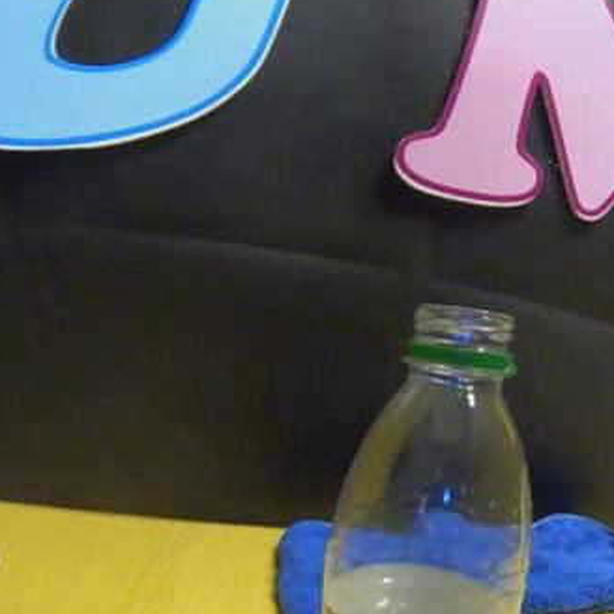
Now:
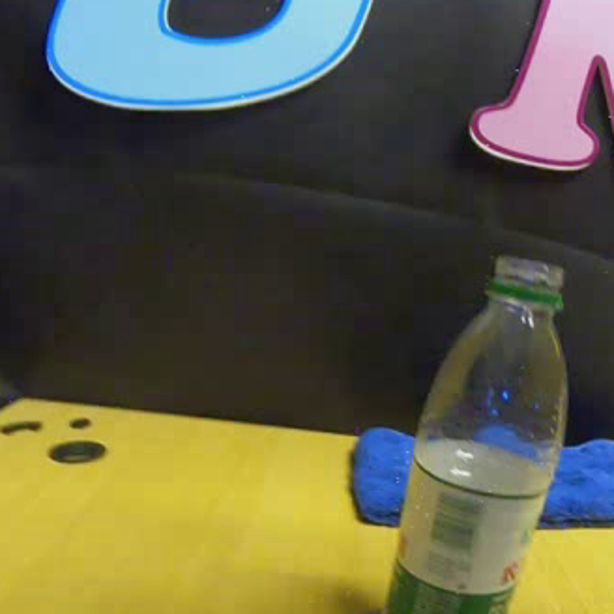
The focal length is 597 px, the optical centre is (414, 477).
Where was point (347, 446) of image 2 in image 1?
[271, 543]
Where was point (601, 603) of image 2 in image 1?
out of view
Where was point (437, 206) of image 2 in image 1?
[360, 256]
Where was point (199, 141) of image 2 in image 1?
[88, 188]
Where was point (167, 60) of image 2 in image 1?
[51, 93]
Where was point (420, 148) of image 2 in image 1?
[340, 188]
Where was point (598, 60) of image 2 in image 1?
[539, 78]
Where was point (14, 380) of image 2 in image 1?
out of view
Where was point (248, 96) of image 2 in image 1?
[136, 131]
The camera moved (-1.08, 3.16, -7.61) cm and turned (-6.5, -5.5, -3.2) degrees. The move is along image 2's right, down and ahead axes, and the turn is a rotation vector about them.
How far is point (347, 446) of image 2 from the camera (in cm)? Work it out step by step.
Same point in image 1: (271, 543)
Lens distortion: too large to triangulate
Depth by eye ≈ 62.0 cm
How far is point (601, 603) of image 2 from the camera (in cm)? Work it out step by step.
Same point in image 1: out of view, so can't triangulate
Depth by eye ≈ 42.9 cm
